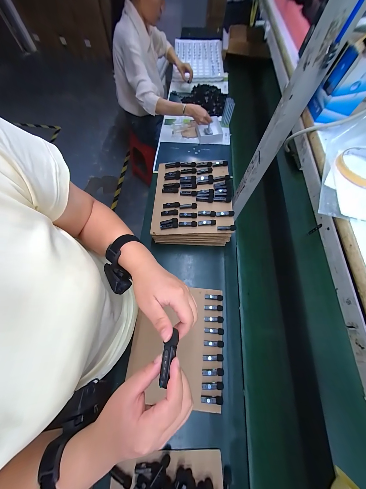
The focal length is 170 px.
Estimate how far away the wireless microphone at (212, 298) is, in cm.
62.1
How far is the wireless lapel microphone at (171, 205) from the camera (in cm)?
64.7
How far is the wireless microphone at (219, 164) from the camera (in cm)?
71.0
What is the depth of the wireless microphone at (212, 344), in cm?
56.4
